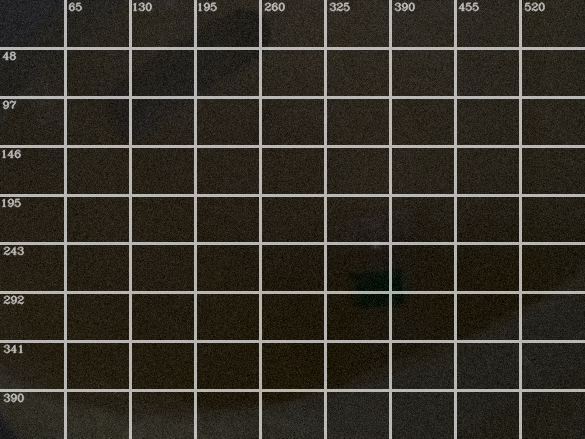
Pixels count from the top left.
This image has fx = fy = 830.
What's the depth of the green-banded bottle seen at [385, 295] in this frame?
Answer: about 43.4 cm
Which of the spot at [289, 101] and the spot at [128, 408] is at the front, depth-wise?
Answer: the spot at [128, 408]
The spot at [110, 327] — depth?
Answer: about 34.4 cm
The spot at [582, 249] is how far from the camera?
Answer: about 40.0 cm
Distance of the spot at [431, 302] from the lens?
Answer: about 44.4 cm
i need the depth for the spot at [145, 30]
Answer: about 36.9 cm
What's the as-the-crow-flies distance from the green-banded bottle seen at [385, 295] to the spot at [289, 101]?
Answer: about 11.2 cm
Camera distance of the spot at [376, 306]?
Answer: about 43.5 cm
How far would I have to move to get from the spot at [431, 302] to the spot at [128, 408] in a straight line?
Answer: about 27.4 cm
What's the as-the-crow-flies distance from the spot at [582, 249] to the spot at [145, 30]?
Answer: about 22.8 cm
